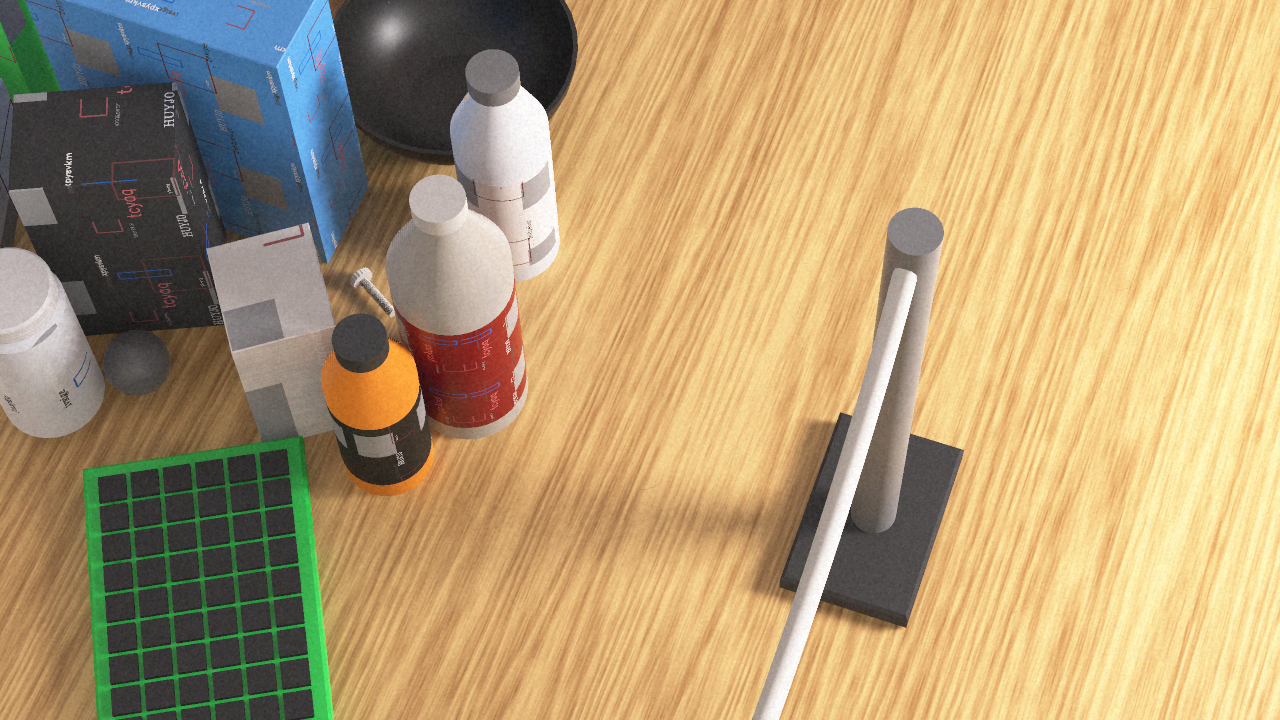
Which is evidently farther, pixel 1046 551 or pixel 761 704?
pixel 1046 551

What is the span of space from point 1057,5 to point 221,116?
0.558 m

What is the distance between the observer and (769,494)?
143.2cm

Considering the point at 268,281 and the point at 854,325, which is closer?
the point at 268,281

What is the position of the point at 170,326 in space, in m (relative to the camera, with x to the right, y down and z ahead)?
(-0.287, -0.020, 1.489)

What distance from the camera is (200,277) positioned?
144.2cm

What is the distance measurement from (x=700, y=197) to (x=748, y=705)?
33.8 cm

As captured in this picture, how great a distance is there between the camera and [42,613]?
1.405 metres

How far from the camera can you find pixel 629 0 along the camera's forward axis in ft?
5.267

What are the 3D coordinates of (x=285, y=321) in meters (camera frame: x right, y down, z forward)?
(-0.197, -0.021, 1.357)

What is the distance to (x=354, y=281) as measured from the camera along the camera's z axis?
1494 mm

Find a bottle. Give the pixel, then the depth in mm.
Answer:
(507, 160), 1390 mm

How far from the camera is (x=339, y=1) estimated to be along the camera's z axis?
1610 mm

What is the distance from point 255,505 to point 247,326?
0.392 ft

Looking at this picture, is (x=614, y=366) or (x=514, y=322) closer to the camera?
(x=514, y=322)

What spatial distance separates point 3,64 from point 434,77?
0.269 metres

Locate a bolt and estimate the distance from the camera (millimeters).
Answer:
(365,283), 1495 millimeters

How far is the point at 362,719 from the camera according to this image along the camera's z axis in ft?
4.496

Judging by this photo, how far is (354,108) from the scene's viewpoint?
60.30 inches
